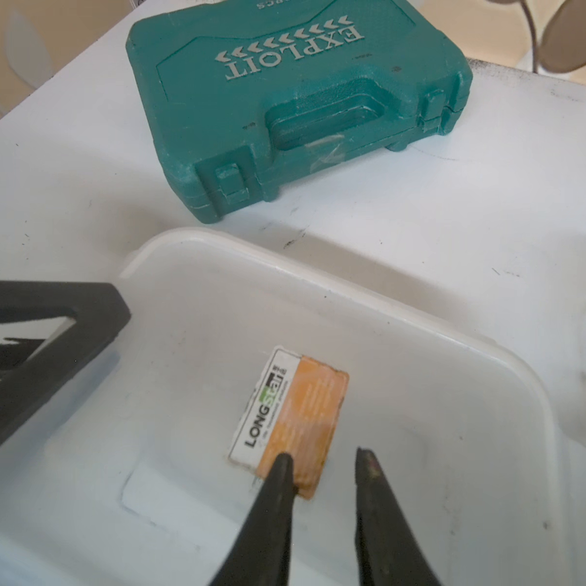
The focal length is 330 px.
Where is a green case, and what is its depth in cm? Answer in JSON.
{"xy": [280, 88], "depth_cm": 24.8}
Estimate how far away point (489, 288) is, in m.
0.231
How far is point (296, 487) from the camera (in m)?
0.116
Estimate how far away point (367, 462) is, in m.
0.092
